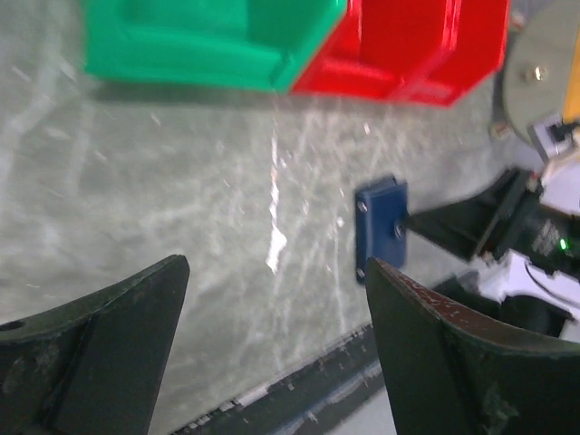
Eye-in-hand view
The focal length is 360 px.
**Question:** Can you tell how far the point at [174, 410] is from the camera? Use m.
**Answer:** The depth is 0.261m.

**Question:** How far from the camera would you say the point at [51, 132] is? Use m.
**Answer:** Maybe 0.177m.

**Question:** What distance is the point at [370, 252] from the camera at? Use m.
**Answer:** Around 0.374m.

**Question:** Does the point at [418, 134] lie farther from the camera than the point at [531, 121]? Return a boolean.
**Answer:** False

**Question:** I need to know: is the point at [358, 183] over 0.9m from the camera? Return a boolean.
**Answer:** False

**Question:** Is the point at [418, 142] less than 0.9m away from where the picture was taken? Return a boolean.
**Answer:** True

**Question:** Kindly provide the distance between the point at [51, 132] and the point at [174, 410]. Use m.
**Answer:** roughly 0.207m

